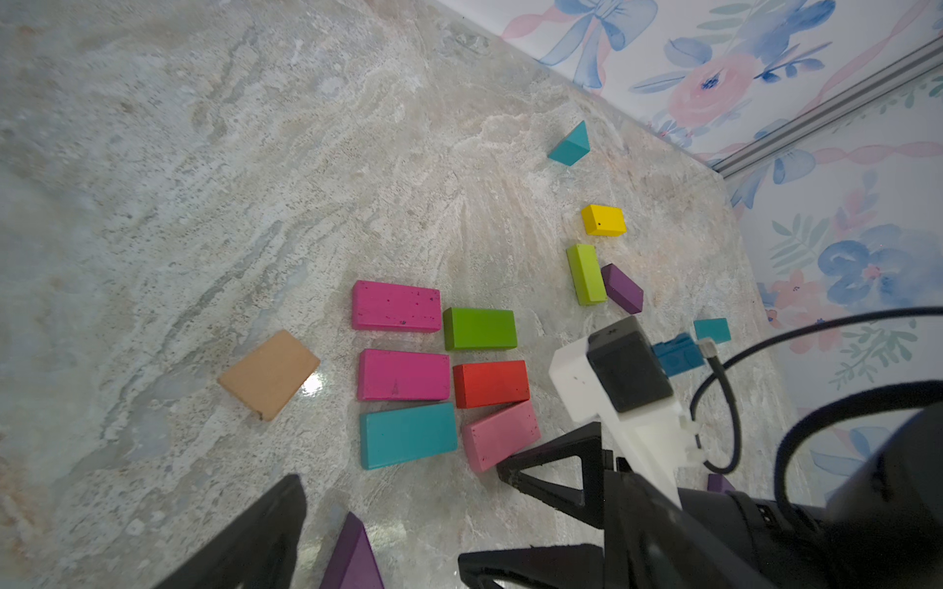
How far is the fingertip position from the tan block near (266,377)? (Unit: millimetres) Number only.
121
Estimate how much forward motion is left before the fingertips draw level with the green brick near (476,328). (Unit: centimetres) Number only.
15.5
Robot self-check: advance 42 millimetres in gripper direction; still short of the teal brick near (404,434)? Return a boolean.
true
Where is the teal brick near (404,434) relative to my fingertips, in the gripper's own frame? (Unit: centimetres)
left: 3.7; down: 7.5; forward: 8.6
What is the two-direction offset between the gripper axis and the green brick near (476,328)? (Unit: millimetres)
right: 9; down: 45
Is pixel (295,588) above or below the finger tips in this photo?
below
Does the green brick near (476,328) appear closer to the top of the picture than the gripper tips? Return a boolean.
true
